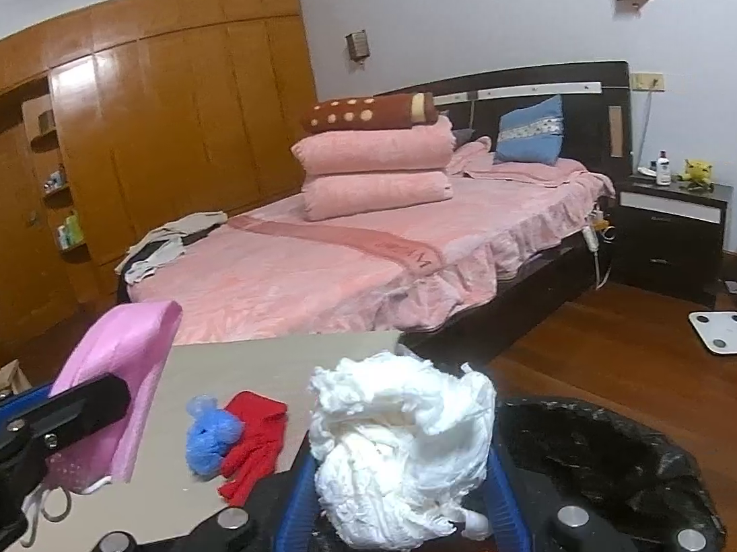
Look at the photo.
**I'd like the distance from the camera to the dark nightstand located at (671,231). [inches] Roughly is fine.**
Depth: 55 in.

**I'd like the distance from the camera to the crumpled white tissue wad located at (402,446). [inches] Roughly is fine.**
Depth: 4 in.

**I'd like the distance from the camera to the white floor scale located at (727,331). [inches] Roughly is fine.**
Depth: 48 in.

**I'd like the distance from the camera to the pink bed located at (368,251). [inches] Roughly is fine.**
Depth: 45 in.

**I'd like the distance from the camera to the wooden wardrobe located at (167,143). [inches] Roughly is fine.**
Depth: 105 in.

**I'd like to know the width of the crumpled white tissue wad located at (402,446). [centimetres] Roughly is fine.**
Best guess: 5 cm.

